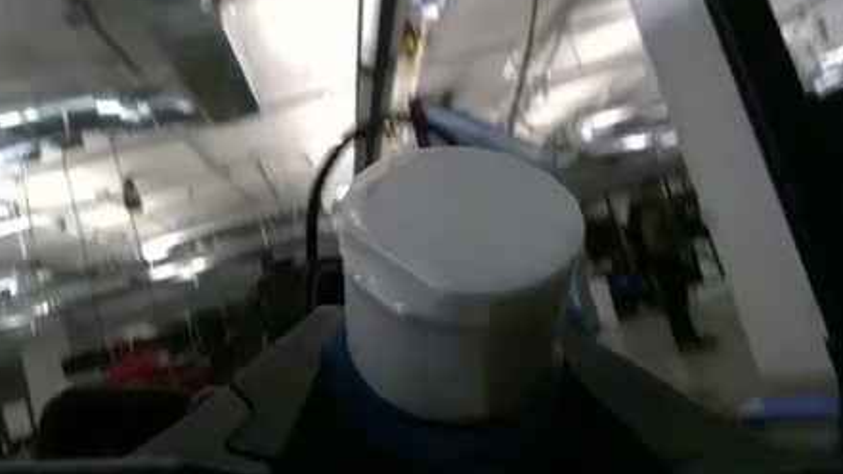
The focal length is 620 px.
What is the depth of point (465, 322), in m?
0.061
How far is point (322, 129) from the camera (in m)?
4.642
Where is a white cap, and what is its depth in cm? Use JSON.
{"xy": [457, 220], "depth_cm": 6.6}
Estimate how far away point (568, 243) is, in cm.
6.3
